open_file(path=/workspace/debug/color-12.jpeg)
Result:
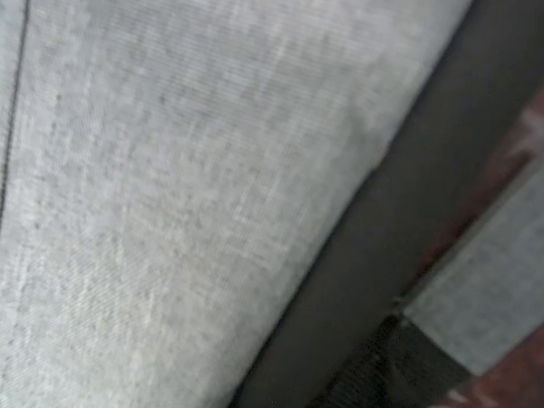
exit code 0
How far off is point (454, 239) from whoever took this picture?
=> 3.5 inches.
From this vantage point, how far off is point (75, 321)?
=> 3.4 inches.
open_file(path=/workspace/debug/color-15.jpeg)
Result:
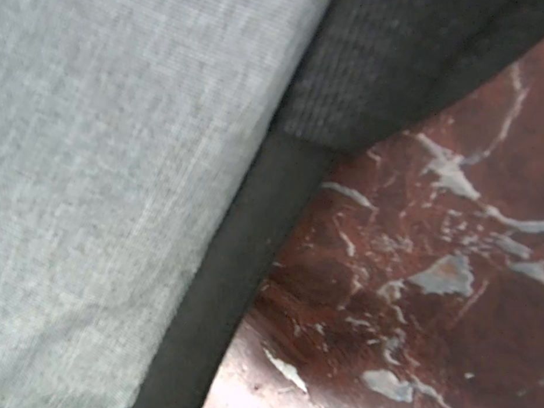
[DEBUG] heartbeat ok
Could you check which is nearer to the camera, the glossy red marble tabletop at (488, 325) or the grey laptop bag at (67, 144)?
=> The grey laptop bag.
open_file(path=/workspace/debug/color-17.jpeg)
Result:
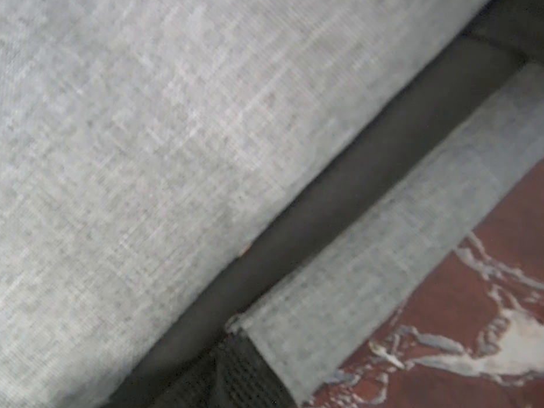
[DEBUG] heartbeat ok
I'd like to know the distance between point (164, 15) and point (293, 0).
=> 1.0 inches.
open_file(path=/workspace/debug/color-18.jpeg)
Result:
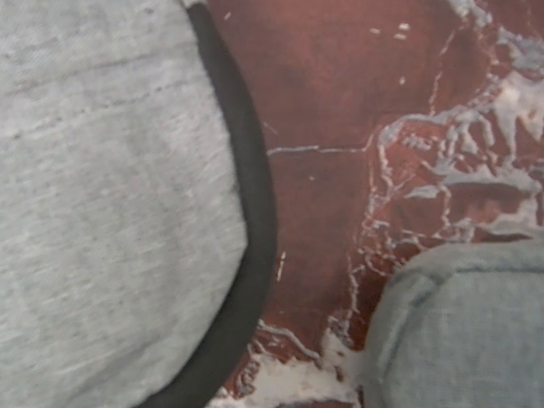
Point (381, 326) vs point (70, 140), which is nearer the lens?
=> Point (70, 140).
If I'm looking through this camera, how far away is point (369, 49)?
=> 5.1 inches.
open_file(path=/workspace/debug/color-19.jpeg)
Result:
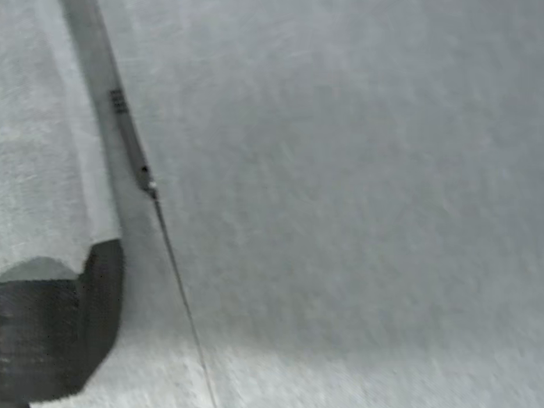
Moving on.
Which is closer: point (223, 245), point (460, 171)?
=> Point (223, 245).
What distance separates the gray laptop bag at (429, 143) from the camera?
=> 6.7 inches.
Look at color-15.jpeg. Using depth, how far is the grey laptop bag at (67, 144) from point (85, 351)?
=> 1.7 inches.
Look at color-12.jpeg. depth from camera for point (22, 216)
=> 3.4 inches.
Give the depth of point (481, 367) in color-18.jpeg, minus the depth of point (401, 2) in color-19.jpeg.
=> -3.1 inches.
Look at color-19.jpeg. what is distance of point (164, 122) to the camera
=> 5.6 inches.
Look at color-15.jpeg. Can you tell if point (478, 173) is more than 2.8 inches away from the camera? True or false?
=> True.
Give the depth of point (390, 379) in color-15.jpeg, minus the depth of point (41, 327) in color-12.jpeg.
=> 1.0 inches.
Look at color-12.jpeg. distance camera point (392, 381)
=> 3.5 inches.
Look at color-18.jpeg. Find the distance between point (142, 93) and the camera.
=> 3.2 inches.
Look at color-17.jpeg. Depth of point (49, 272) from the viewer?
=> 2.9 inches.
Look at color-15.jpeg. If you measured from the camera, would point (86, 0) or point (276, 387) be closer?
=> Point (86, 0).
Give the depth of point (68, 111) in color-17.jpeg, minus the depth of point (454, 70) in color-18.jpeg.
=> -2.3 inches.
